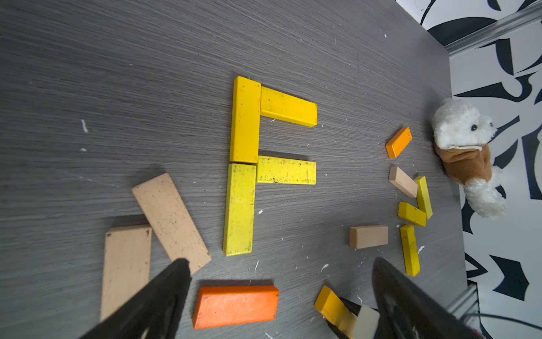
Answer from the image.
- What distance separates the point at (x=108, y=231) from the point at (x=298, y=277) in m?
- 0.213 metres
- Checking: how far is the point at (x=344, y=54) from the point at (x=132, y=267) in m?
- 0.402 metres
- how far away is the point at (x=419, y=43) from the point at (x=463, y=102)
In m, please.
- 0.197 metres
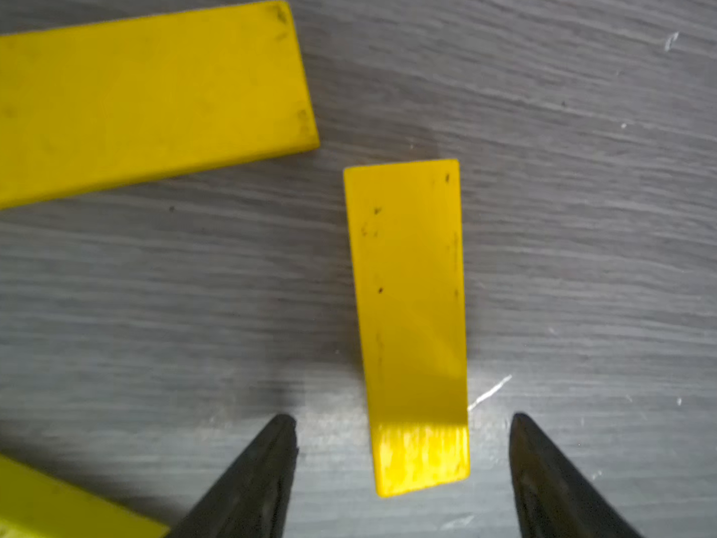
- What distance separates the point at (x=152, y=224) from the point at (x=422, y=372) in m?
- 0.081 metres
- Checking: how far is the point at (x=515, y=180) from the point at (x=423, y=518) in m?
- 0.113 metres
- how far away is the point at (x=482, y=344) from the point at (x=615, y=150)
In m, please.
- 0.073 metres
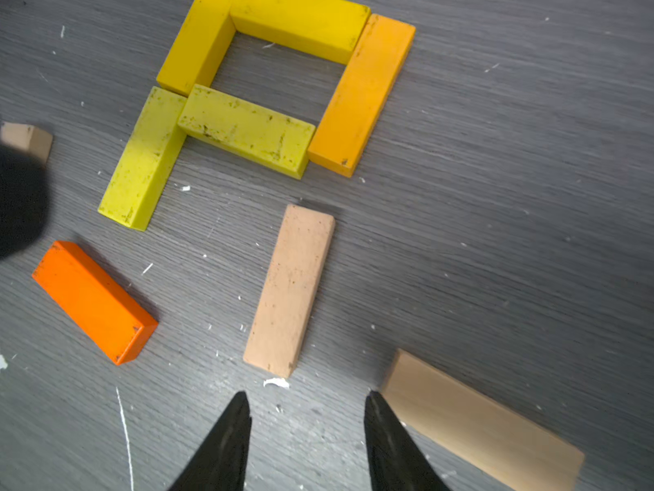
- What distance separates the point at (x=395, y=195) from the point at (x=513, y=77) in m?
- 0.096 metres
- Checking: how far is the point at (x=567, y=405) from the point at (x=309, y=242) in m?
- 0.154 metres
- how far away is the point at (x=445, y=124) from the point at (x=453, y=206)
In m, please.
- 0.049 metres
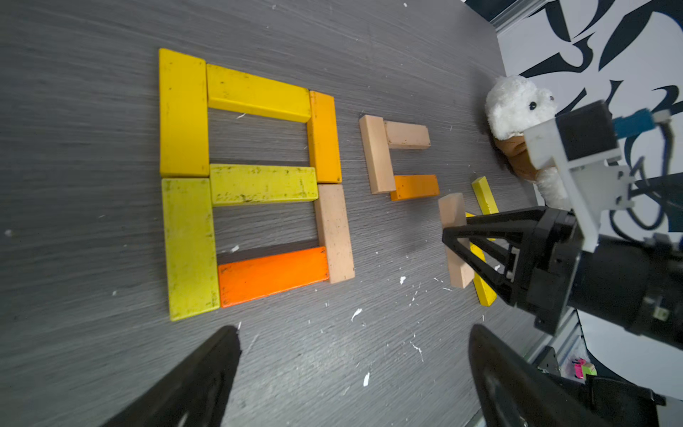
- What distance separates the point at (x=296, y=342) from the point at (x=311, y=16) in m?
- 0.335 metres
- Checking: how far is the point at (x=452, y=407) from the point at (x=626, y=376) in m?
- 0.595 metres
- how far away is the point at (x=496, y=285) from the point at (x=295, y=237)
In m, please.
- 0.180 metres
